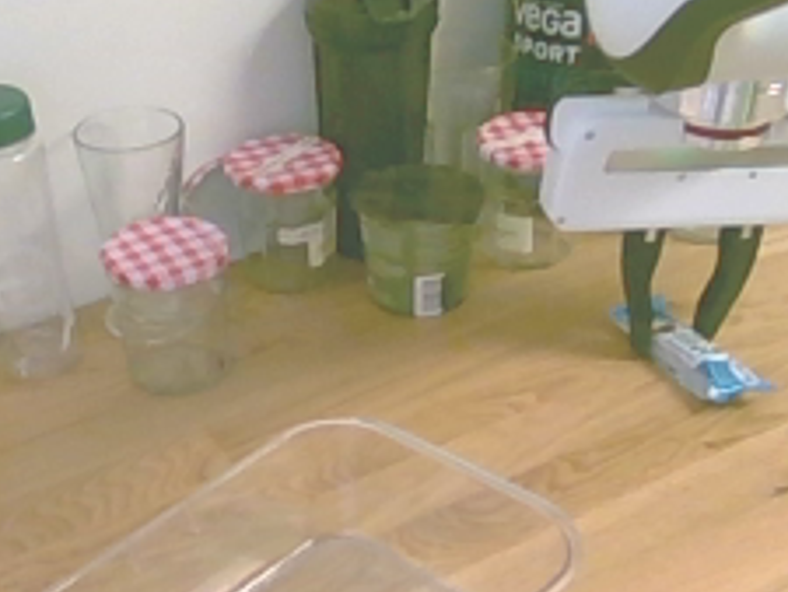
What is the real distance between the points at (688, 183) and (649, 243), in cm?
4.6
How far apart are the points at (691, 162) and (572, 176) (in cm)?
7.3
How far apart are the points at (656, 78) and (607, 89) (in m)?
0.15
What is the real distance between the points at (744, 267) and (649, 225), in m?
0.08
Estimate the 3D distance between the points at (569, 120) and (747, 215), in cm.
13.1
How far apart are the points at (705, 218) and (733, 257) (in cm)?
4.1
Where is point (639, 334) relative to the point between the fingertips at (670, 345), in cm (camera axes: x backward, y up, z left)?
1.9, 0.5, 2.6
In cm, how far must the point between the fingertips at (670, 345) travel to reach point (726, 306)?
4.6
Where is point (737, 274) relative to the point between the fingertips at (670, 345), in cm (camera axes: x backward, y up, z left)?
4.1, 4.2, -3.0
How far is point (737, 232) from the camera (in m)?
0.86
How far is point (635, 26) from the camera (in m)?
0.65
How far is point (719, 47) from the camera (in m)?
0.64
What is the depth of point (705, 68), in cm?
65.0
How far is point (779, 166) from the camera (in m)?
0.83
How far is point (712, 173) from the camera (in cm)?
82.6
